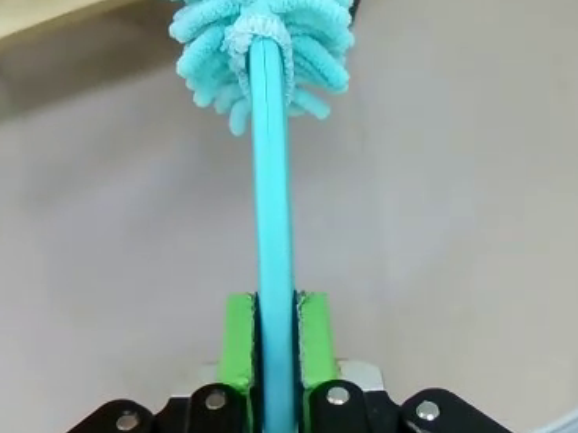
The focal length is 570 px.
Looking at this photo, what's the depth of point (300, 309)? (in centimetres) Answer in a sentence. I'd estimate 13.9 cm.
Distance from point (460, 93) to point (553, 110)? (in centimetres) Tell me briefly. 9.4 cm
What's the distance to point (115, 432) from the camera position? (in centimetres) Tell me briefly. Looks like 9.6 cm.
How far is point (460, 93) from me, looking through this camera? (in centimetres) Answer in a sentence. I'd say 48.4 cm.
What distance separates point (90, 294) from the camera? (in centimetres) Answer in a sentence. I'd say 45.4 cm.
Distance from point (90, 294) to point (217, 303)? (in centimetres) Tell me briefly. Around 10.7 cm.
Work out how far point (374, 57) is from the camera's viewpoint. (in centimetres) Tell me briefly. Roughly 48.4 cm from the viewpoint.
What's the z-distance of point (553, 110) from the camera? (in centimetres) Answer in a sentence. Its depth is about 48.7 cm.
